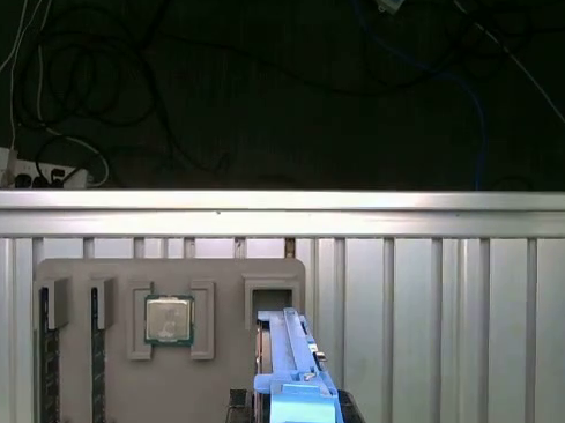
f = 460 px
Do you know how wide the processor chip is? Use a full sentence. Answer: The real-world width of the processor chip is close to 1.4 inches.
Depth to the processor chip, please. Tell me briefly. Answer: The depth at the processor chip is 13.4 inches.
